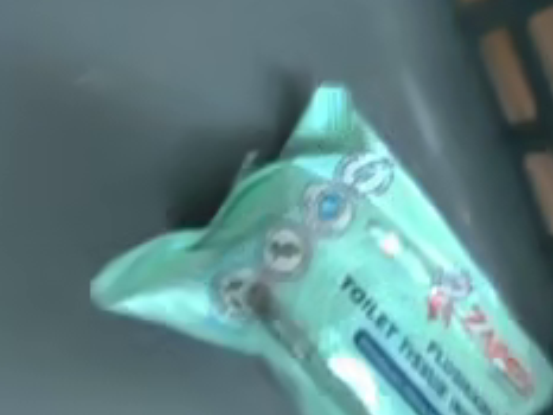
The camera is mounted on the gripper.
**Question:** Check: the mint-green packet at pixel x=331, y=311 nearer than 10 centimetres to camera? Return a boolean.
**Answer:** False

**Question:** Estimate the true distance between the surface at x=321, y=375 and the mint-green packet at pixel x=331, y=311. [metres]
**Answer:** 0.016 metres.

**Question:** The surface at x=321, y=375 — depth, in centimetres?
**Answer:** 18.2 centimetres.

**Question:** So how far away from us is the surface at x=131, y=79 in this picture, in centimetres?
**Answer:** 21.0 centimetres.

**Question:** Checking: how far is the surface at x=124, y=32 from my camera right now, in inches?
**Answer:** 8.2 inches.

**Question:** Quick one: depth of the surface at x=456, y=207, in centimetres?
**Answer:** 22.7 centimetres.

